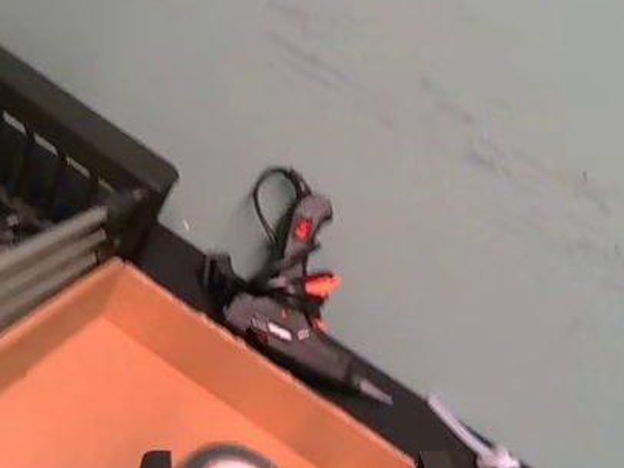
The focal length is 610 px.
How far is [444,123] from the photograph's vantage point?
370 millimetres

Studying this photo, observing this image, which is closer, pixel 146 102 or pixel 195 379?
pixel 195 379

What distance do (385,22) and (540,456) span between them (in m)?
0.313

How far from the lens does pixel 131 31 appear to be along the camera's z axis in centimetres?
41.0

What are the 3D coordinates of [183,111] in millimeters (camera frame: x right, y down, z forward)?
(-88, -83, 417)

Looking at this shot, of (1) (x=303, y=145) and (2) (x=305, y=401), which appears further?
(1) (x=303, y=145)

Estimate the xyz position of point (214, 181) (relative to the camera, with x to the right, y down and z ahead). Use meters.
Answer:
(-0.069, -0.036, 0.428)

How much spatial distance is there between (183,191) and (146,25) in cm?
11.3

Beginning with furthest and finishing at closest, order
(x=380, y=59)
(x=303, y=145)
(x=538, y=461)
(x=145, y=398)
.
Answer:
(x=538, y=461), (x=303, y=145), (x=380, y=59), (x=145, y=398)

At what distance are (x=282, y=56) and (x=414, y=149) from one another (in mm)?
100

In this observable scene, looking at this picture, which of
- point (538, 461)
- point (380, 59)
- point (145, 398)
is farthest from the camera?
point (538, 461)

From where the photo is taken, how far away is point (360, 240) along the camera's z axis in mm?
410

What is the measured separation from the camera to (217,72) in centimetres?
40.2

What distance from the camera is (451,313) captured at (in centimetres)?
40.9

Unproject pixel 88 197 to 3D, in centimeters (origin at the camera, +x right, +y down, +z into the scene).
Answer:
(-12.4, -2.0, 33.2)

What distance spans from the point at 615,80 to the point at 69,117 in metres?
0.293

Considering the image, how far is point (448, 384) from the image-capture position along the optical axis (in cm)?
42.9

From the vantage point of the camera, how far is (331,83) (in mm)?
382

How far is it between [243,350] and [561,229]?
203mm

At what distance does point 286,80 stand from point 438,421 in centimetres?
25.5

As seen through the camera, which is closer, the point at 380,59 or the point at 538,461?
the point at 380,59

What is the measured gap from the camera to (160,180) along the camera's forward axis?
318 millimetres

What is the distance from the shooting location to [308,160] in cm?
40.2
